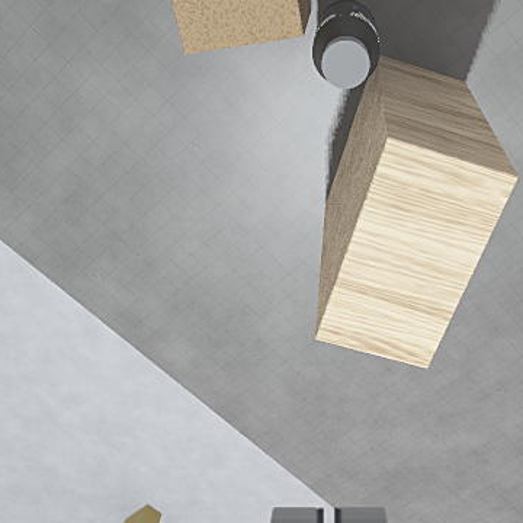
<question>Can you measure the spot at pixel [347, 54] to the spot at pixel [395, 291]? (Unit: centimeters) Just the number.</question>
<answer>15</answer>
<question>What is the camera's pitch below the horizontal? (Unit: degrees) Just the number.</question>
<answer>60</answer>
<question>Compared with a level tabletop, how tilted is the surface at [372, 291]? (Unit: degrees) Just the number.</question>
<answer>0</answer>
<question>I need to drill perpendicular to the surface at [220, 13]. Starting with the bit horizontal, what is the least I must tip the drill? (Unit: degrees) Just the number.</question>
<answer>90</answer>
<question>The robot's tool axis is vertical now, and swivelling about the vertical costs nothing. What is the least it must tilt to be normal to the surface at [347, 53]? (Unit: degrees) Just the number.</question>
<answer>0</answer>
